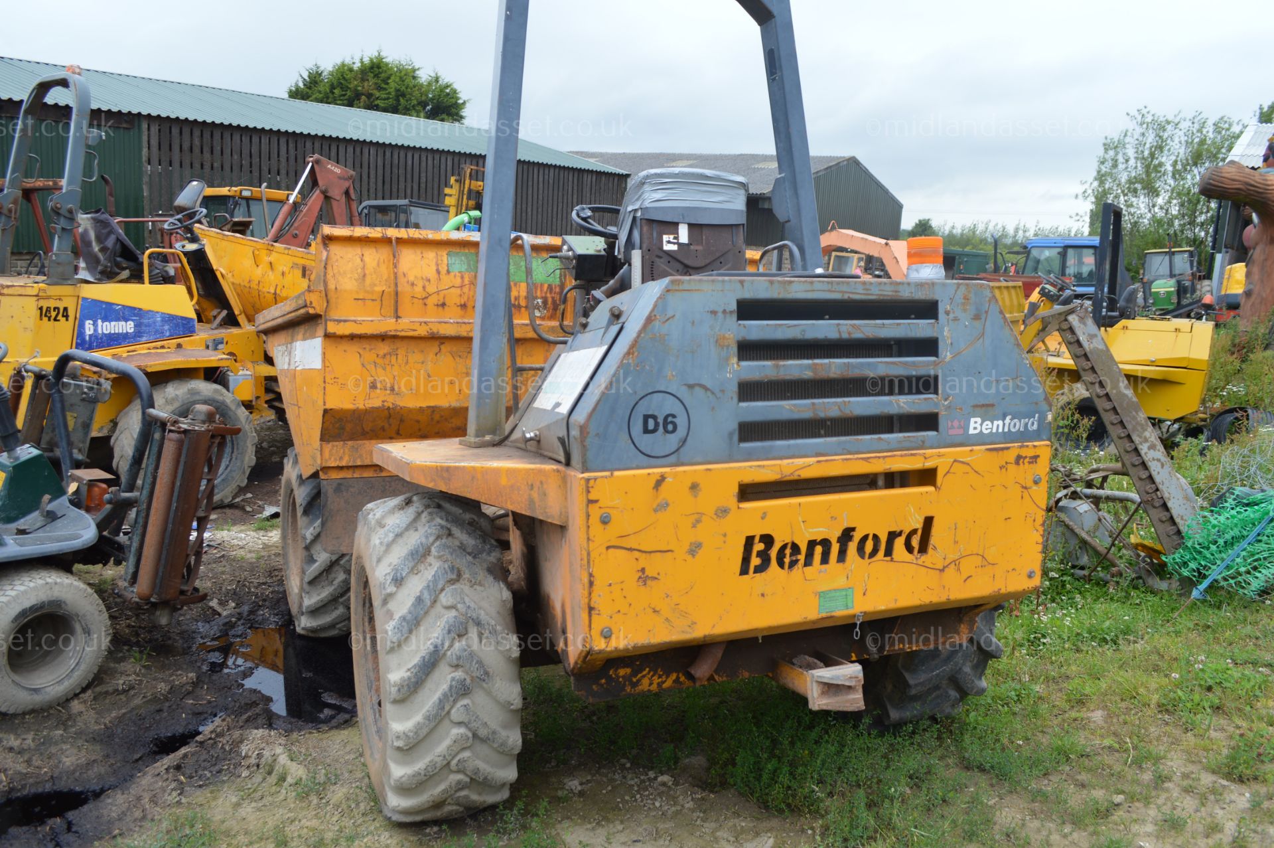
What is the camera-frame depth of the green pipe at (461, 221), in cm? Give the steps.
Edge pixels: (442, 226), (481, 216)
Physical span parallel to the image plane ≈ 23.7 cm
Apparent span = √((481 - 442)² + (226 - 216)²) = 40 px
Focal length ≈ 980 px
Depth = focal length · physical span / apparent span = 980 · 23.7 / 40 = 580.6 cm
